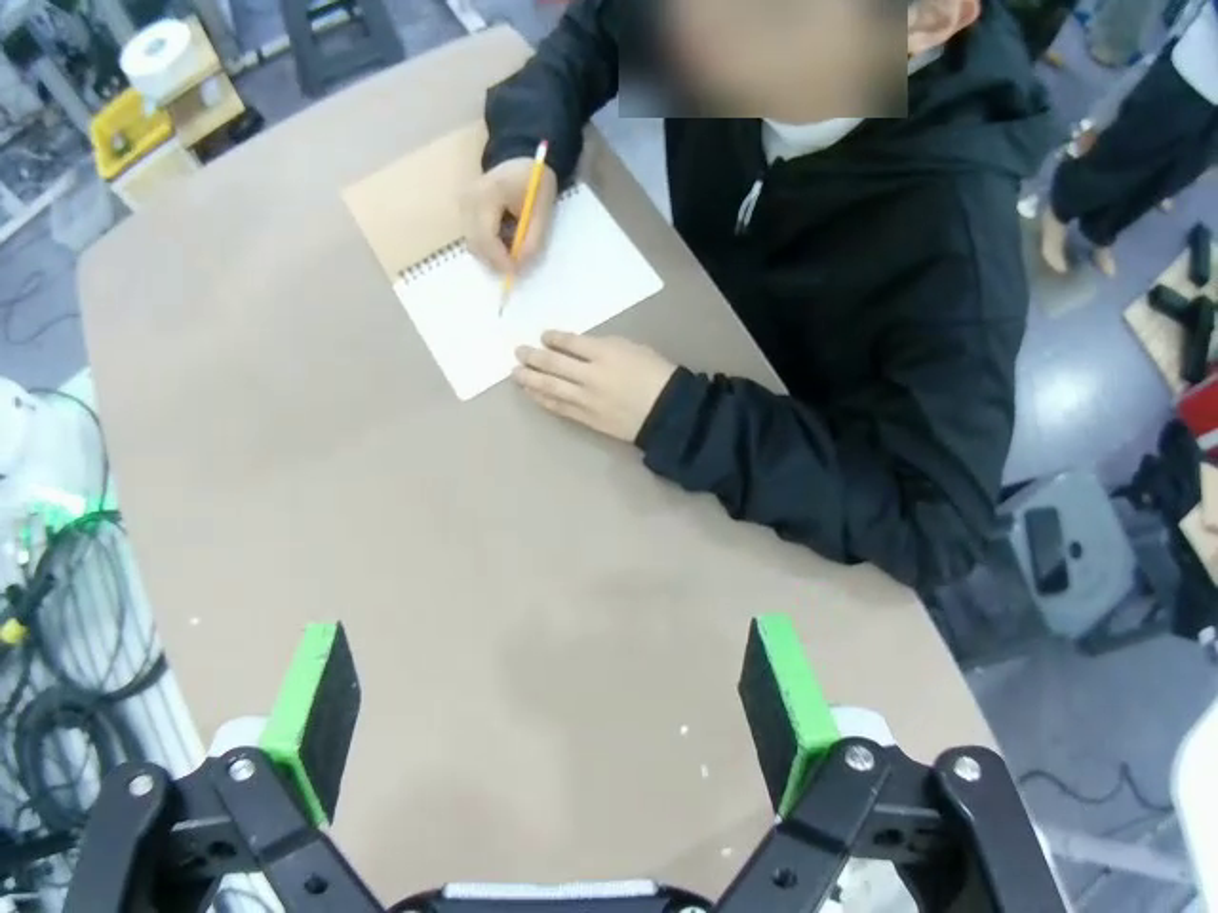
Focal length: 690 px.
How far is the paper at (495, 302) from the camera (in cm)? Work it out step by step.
True span ≈ 20.9 cm
Edge pixels: (424, 343), (621, 231)
Span in pixels = √((621 - 424)² + (343 - 231)²) = 227 px
Distance = focal length × true span / span in pixels = 690 × 20.9 / 227 = 63.5 cm
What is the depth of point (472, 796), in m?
0.49
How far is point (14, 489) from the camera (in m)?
0.57
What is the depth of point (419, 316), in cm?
59.7
